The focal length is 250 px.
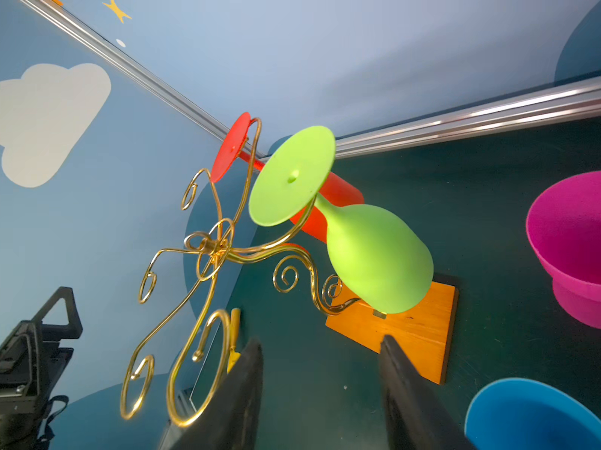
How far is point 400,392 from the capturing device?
7.5cm

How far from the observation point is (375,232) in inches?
8.01

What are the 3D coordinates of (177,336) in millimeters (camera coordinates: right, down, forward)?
(-380, 323, 830)

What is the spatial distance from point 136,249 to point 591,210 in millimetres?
896

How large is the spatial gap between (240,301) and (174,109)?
576 mm

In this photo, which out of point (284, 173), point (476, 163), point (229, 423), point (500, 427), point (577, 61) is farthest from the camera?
point (476, 163)

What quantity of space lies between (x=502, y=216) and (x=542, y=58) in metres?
0.20

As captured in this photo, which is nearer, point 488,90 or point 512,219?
point 512,219

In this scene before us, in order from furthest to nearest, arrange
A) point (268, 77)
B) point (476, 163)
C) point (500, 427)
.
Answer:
point (268, 77), point (476, 163), point (500, 427)

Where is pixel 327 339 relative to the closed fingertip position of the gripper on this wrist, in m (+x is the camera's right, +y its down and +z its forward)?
(0.049, 0.163, 0.406)

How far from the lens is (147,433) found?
80.2cm

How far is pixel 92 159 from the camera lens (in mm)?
671

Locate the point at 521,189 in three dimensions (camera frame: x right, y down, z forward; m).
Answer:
(0.324, -0.048, 0.348)

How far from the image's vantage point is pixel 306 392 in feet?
1.63

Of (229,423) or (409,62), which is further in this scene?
(409,62)

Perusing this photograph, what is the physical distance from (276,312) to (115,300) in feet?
1.47

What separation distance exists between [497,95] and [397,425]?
47.0cm

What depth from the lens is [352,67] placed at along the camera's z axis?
0.43m

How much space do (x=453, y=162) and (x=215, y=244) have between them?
426 mm

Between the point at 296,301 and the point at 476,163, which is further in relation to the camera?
the point at 296,301

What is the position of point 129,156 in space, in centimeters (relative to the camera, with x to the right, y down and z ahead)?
(-46.9, -17.9, 71.5)

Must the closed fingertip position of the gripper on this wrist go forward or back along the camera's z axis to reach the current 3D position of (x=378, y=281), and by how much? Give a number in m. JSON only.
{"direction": "forward", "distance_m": 0.116}

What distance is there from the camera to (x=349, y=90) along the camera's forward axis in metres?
0.48

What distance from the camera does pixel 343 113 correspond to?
0.55m

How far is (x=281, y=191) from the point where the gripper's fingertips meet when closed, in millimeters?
103

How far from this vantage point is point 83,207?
26.40 inches

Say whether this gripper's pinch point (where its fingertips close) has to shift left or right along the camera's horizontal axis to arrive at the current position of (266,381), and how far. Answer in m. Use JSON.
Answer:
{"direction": "left", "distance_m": 0.079}
